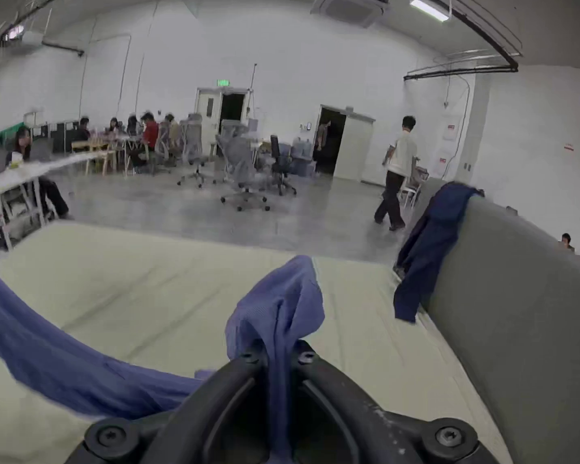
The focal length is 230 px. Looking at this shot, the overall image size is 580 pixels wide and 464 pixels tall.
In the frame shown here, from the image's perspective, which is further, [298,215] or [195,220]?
[298,215]

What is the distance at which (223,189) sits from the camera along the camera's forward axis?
11.960 ft

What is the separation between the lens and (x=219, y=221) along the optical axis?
2455 mm

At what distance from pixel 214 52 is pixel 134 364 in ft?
23.927

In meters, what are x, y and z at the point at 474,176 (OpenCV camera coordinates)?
(5.751, -1.790, 5.587)

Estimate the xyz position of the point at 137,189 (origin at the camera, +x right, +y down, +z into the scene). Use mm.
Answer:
(-2362, -689, 3050)

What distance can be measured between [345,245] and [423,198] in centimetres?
161.1

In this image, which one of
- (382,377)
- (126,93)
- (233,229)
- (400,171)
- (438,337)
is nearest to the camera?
(382,377)

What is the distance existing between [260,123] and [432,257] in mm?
6261

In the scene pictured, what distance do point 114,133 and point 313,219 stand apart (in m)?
5.029

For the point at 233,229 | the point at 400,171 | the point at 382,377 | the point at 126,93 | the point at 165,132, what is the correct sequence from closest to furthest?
the point at 382,377 < the point at 233,229 < the point at 400,171 < the point at 165,132 < the point at 126,93

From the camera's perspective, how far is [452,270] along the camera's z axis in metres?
0.704

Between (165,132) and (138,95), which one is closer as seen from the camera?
(165,132)

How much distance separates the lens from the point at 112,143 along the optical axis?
3624 mm

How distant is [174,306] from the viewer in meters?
0.623

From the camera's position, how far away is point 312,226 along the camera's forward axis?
2.848 metres

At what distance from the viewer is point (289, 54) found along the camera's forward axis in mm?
5237

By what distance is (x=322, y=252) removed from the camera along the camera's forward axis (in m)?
2.249

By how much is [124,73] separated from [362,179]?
8284mm

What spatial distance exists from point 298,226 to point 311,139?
4426 millimetres

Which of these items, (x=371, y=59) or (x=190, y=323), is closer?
(x=190, y=323)

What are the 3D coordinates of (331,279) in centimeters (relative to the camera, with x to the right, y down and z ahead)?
(17.4, 19.6, 93.8)

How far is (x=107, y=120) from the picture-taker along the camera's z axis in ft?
17.215
